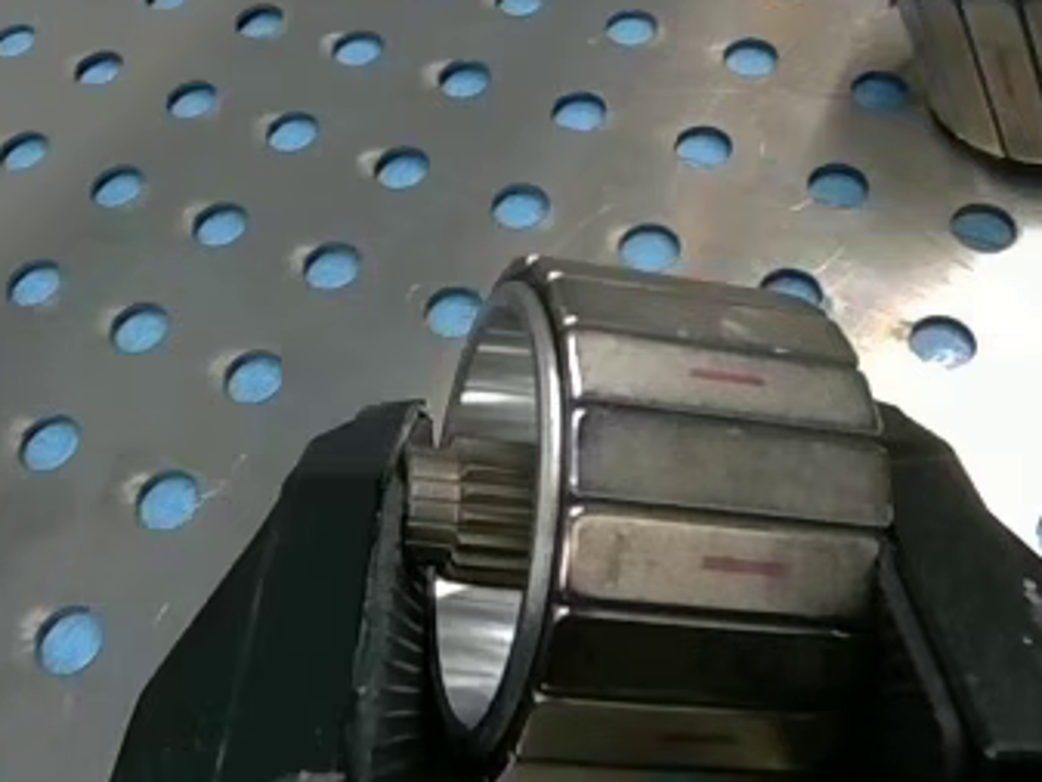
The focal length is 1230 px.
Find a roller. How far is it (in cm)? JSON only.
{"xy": [681, 551], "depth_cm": 7.4}
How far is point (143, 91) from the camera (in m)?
0.150
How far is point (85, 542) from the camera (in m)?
0.113
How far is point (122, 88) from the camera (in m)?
0.151
